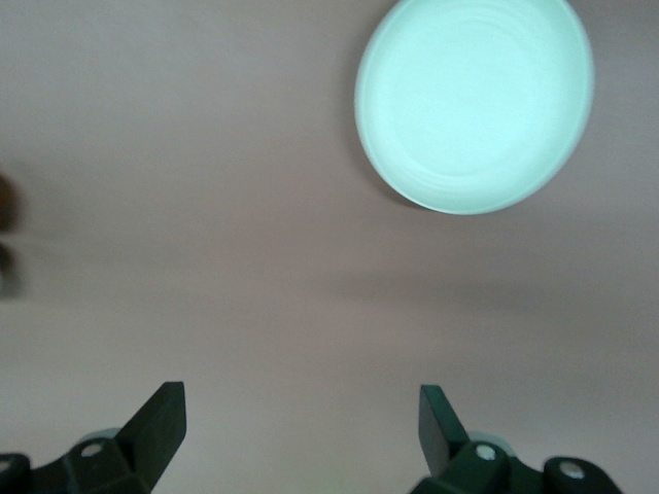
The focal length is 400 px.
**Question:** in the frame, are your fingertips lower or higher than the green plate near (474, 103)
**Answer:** lower

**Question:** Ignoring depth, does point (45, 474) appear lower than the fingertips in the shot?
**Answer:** yes

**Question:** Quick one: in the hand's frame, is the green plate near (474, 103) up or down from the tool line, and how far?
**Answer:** up 18.0 cm

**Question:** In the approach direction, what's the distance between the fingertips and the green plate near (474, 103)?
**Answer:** around 26.6 cm

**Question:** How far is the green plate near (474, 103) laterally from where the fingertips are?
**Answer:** right 16.0 cm

